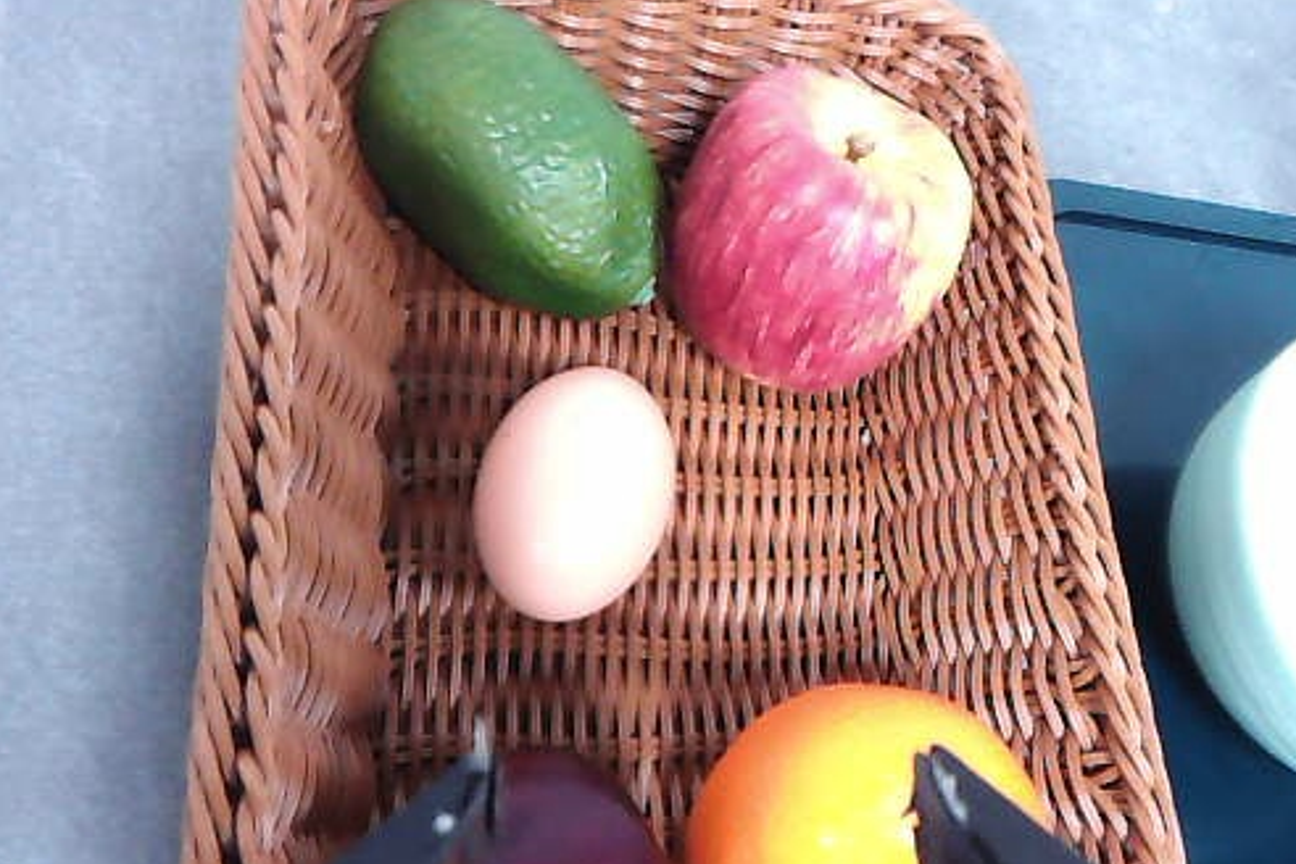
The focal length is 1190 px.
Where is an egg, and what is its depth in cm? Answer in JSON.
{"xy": [583, 459], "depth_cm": 25.9}
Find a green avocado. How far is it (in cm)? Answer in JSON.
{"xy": [493, 143], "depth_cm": 26.7}
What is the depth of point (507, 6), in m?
0.30
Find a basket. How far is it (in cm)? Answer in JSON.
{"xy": [904, 528], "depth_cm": 32.2}
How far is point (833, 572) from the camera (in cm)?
31.9
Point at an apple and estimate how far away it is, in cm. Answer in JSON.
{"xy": [823, 217], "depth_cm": 26.9}
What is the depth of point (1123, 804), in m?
0.27
